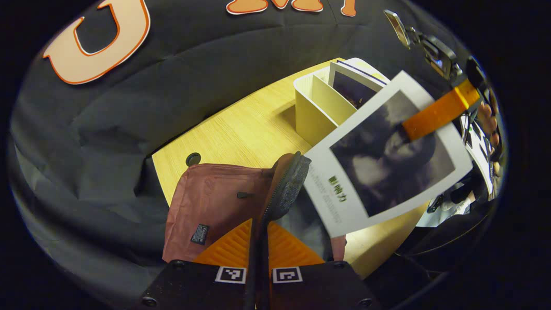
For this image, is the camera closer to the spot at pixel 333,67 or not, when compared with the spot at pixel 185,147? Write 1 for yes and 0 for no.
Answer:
1
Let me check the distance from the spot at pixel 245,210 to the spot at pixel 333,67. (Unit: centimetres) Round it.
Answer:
~45 cm
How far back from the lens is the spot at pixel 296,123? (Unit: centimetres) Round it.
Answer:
~50 cm
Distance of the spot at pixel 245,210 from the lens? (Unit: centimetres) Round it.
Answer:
~33 cm
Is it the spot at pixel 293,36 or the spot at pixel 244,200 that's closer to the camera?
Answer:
the spot at pixel 244,200
